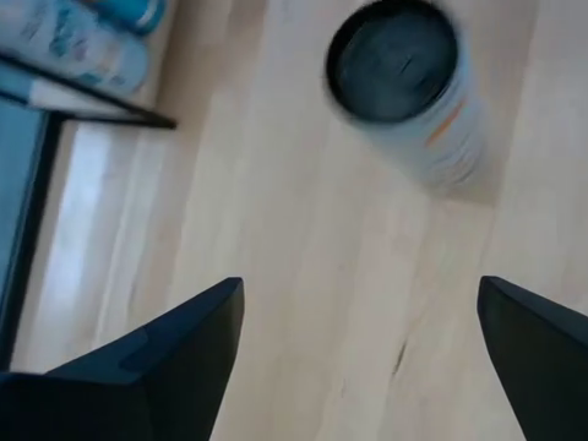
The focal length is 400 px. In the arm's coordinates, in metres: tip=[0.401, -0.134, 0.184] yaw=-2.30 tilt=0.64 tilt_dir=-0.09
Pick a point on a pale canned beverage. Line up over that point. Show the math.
Pale canned beverage: pixel (396, 65)
Spot straight below the gripper: (442, 288)
Offset right in the picture ≈ 0.003 m
Offset up in the picture ≈ 0.096 m
Picture right, in the arm's axes = (cos(yaw), sin(yaw)) = (cos(-2.30), sin(-2.30)) = (-0.666, -0.746)
Picture up, in the arm's axes = (-sin(yaw), cos(yaw)) = (0.746, -0.666)
Move = offset right × picture right + offset up × picture up = 0.003 × (-0.666, -0.746) + 0.096 × (0.746, -0.666) = (0.070, -0.066) m
Goal = tip + move = (0.401, -0.134) + (0.070, -0.066) = (0.471, -0.200) m
Length of the move = √(0.070² + (-0.066)²) = 0.096 m
Lined up before the move (within 0.02 m)? 0.096 ≥ 0.02, so no
